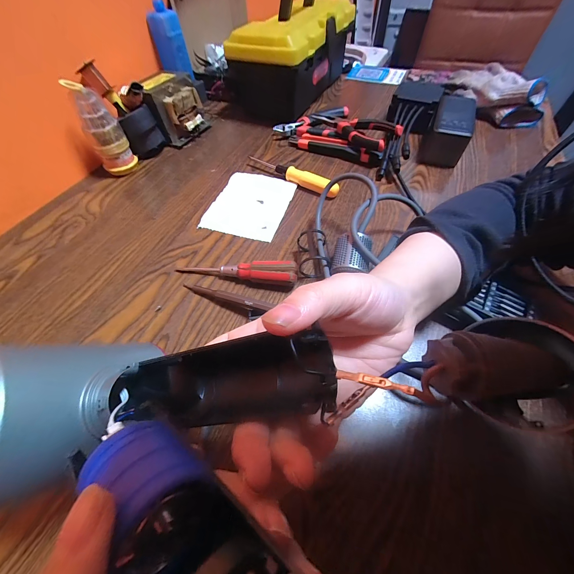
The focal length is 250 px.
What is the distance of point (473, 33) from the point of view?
75.1 cm

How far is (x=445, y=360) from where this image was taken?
3.43 inches

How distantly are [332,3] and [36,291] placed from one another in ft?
2.10

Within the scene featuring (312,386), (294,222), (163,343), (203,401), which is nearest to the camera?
(312,386)

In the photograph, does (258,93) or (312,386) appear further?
(258,93)

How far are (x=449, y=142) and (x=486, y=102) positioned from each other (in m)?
0.17

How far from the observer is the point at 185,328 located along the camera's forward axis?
25.6 centimetres

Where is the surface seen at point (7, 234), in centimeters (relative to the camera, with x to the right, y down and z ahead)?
(-37.1, -7.0, 33.6)

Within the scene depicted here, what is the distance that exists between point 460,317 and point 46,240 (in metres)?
0.49

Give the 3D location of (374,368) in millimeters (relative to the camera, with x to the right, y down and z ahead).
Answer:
(50, 46, 144)

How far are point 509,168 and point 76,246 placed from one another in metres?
0.62

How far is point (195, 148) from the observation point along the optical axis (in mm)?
451

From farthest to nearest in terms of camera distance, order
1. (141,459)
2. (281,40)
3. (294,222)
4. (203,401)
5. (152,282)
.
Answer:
(281,40) → (294,222) → (152,282) → (203,401) → (141,459)

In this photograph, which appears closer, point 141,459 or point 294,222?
point 141,459

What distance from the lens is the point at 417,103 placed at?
40.8 cm

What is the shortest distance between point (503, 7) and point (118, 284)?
1.20 m

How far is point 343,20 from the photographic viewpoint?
469mm

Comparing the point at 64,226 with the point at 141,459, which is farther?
the point at 64,226

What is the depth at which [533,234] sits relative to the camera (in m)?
0.22

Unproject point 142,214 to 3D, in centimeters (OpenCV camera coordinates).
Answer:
(-20.3, -10.2, 35.5)

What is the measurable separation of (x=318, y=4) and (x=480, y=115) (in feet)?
1.15

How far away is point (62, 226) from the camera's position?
345 mm

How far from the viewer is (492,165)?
0.39m
